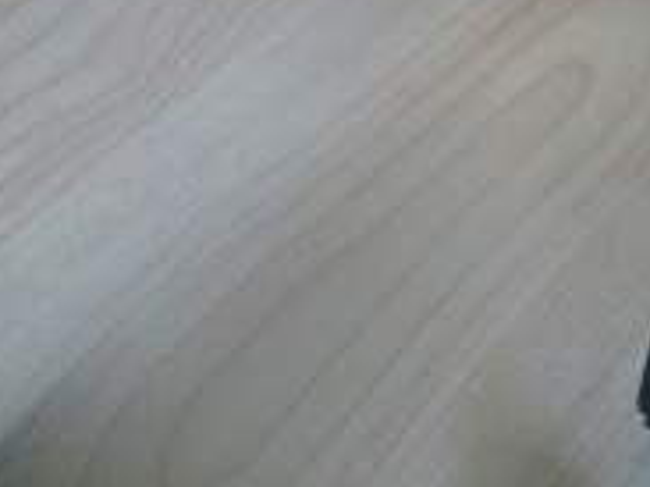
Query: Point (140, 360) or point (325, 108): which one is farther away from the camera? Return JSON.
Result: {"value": "point (325, 108)"}
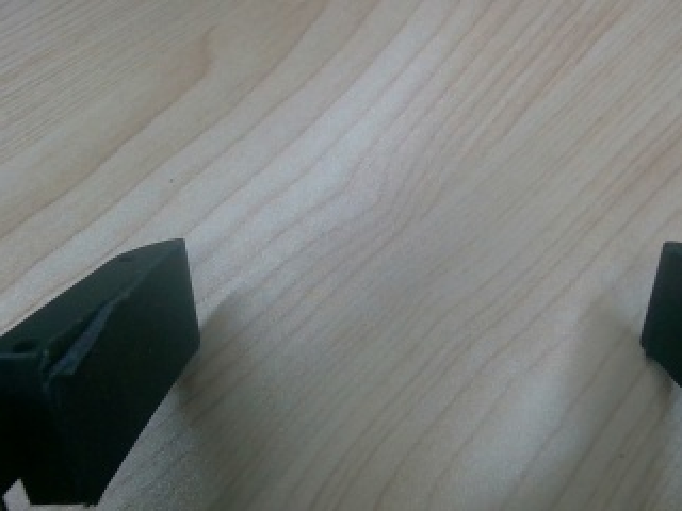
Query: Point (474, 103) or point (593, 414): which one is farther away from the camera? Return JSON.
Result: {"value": "point (474, 103)"}
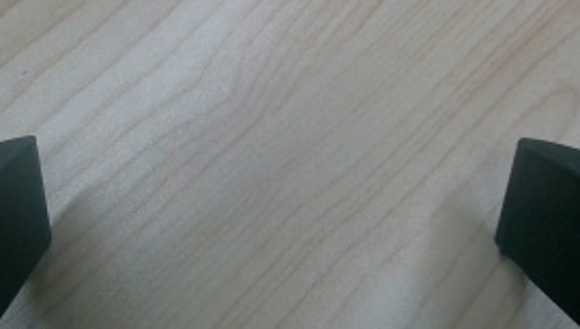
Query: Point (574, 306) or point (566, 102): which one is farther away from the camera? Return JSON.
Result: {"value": "point (566, 102)"}
